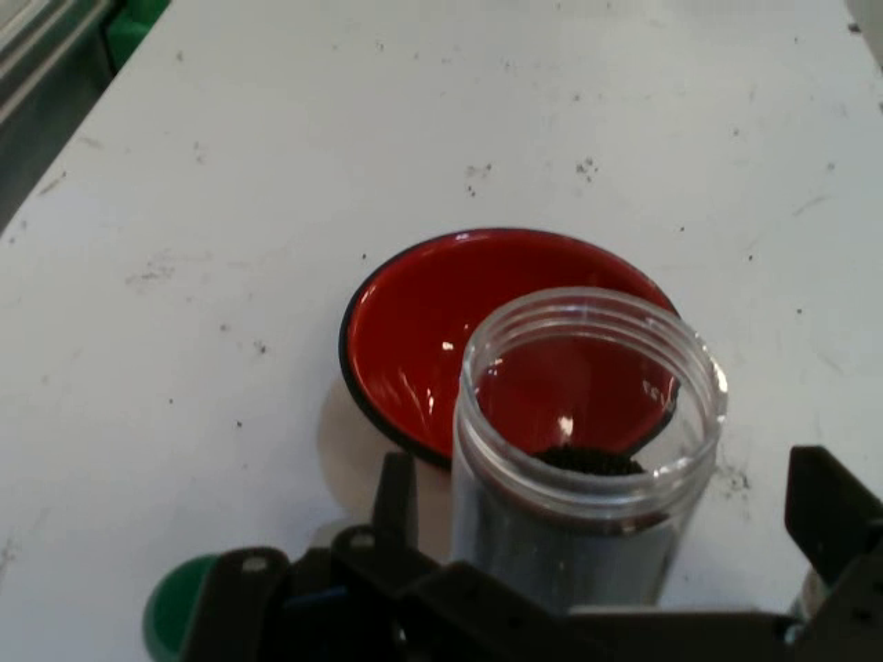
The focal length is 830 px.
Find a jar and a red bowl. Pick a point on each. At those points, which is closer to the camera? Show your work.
Jar: pixel (577, 373), depth ≈ 24.3 cm
Red bowl: pixel (411, 317), depth ≈ 42.2 cm
Comparison: 24.3 < 42.2
Closer to the camera: jar
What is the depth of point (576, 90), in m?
0.645
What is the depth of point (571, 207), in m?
0.542
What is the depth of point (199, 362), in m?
0.445
